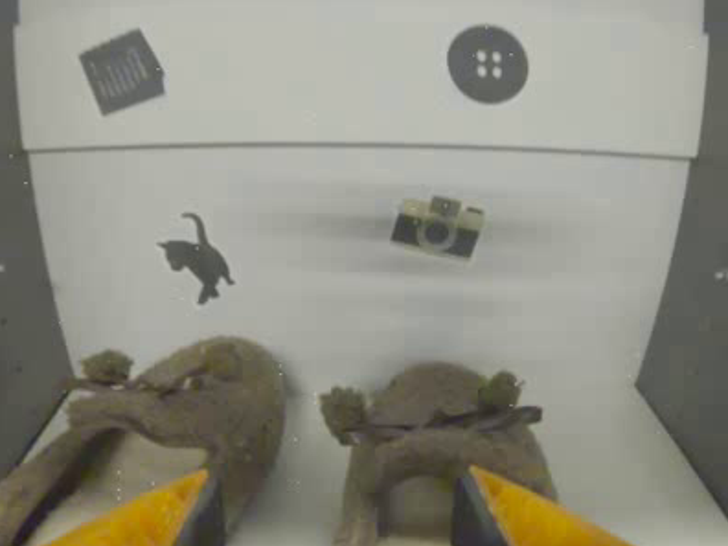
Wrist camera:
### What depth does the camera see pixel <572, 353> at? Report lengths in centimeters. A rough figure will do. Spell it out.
Thirty-one centimetres.

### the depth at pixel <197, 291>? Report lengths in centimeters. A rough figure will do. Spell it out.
Twenty-nine centimetres.

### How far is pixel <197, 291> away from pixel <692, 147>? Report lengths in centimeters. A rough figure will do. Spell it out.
Twenty-seven centimetres.

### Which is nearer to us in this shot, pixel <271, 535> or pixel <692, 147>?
Pixel <271, 535>.

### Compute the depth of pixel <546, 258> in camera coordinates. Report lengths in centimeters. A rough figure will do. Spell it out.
Twenty-nine centimetres.

